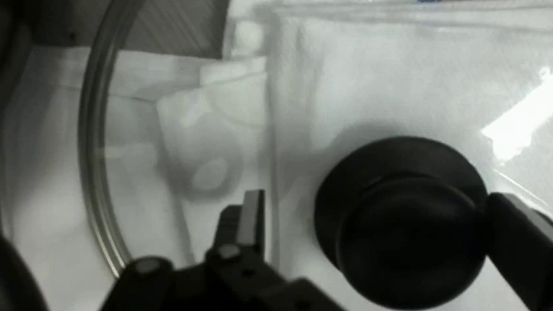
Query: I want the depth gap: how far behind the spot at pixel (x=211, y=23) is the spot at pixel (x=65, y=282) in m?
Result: 0.050
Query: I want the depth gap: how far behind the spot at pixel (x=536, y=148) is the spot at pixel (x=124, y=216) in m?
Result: 0.030
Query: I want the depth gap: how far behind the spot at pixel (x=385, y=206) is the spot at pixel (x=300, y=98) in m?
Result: 0.028
